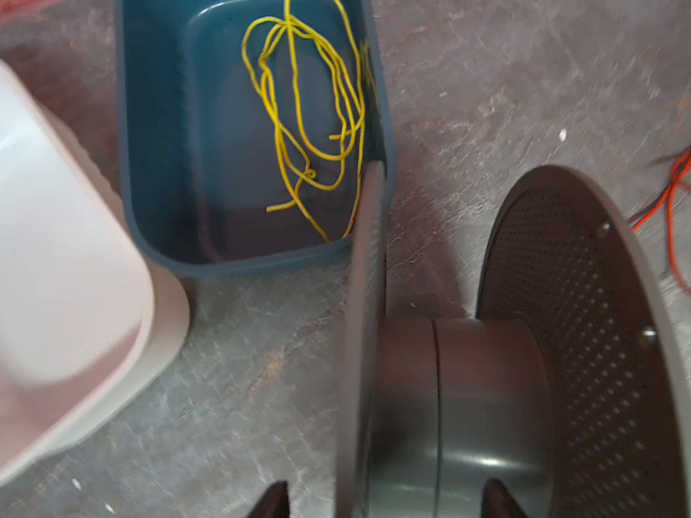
Expressed in the hand's own frame, the displacement to the dark blue bin at pixel [202, 178] is 14 cm left, 3 cm up and 23 cm forward.
The distance separating the white bin at pixel [20, 319] from the fingertips is 33 cm.
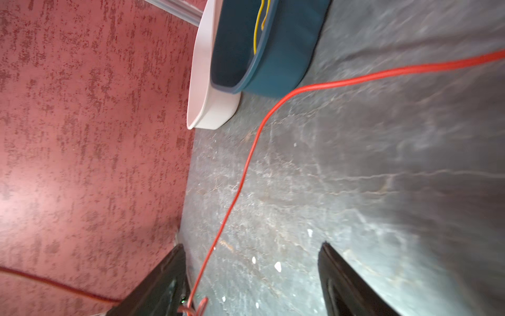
Expressed in the hand's own frame, the displacement to the blue tray at pixel [267, 74] is 2 cm right, 7 cm up and 11 cm forward.
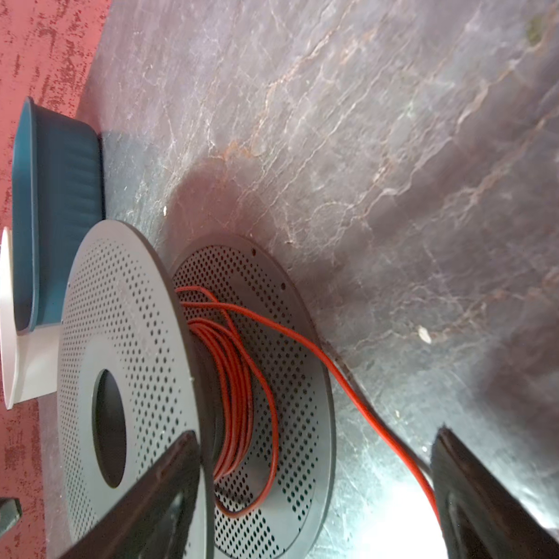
Expressed in the hand's own frame, the displacement to the blue bin at pixel [58, 171] is 26 cm left, 3 cm up and 28 cm forward.
